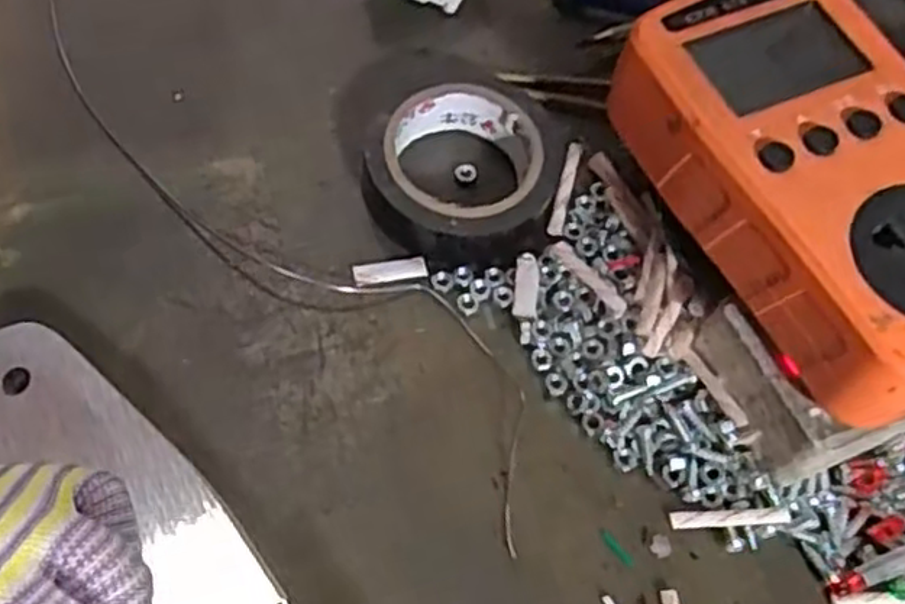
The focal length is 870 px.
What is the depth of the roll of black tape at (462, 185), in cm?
28.4
